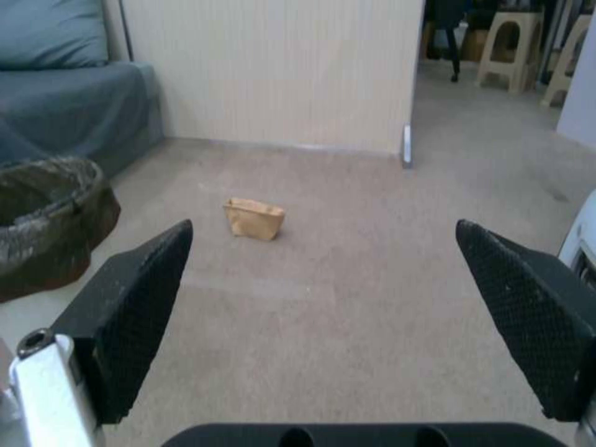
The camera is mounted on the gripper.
> Estimate how far from the lens point <141, 124> is. A rough figure will do.
around 1.39 m
> Estimate the camera's range to the tan paper bag seen at <254, 218>. A rough figure will do.
around 0.92 m
> Distance of the trash bin seen at <50, 218> from the lens? A rough figure will do.
around 0.49 m
> Is the camera more than 2.4 m away from point <82, 69>? True or false?
false
